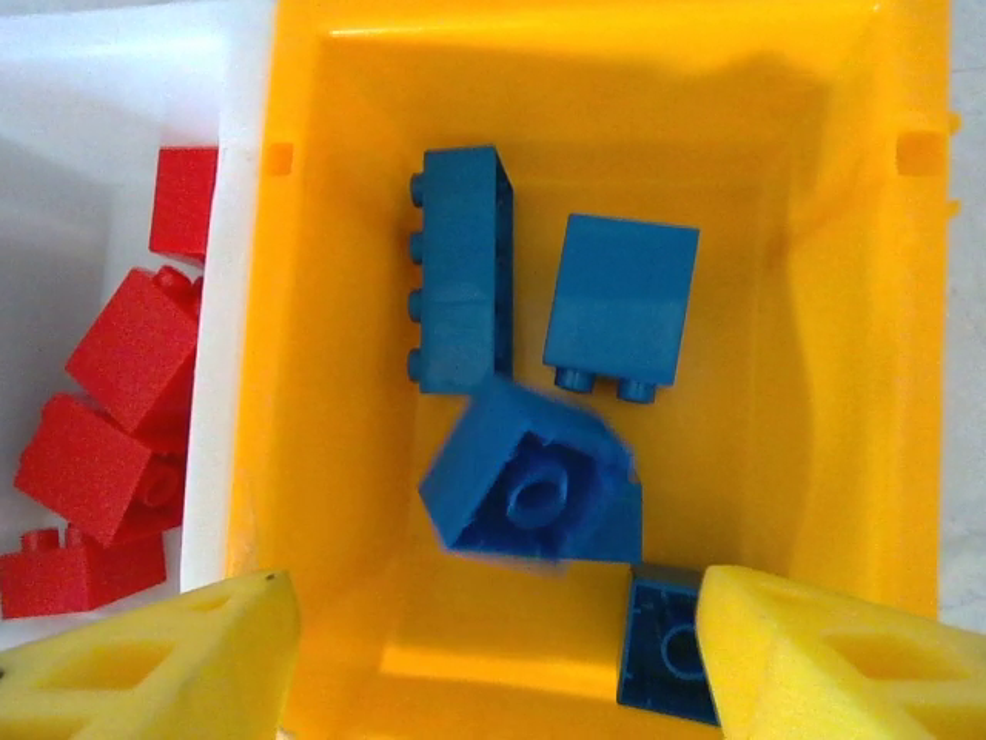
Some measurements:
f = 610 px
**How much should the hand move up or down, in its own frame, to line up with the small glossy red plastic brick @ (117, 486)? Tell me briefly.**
The gripper should go 34 mm down.

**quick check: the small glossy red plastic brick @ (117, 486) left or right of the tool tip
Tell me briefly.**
I'm going with left.

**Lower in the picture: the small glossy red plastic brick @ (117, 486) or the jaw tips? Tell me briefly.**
The jaw tips are lower in the picture.

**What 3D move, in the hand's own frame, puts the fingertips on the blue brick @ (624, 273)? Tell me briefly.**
Roughly 31 mm right, 30 mm up and 73 mm forward.

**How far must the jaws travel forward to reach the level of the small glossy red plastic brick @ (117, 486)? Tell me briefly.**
Roughly 72 mm ahead of the tips.

